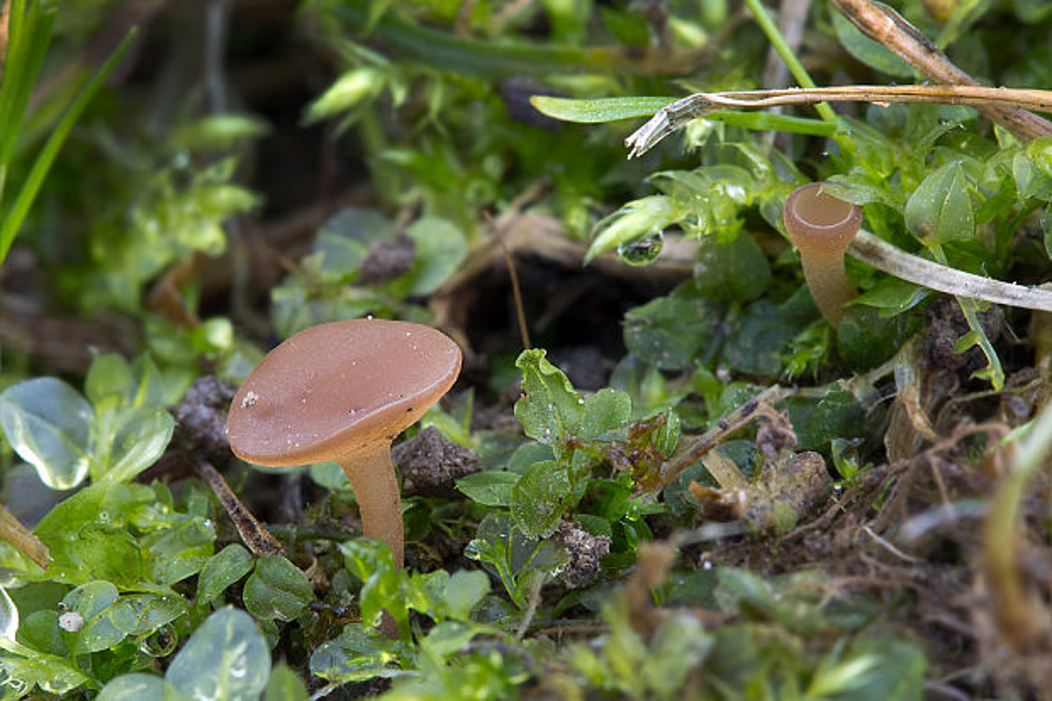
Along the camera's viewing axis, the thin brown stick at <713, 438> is 3.1 inches out.
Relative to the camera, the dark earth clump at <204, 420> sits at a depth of 3.6 inches.
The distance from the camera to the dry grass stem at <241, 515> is 3.3 inches.
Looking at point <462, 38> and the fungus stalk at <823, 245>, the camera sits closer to the fungus stalk at <823, 245>.
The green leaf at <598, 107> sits 3.2 inches from the camera.
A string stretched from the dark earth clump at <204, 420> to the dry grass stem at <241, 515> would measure 0.3 inches.
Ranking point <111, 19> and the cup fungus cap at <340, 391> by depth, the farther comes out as point <111, 19>.
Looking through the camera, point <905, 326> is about 3.3 inches away.
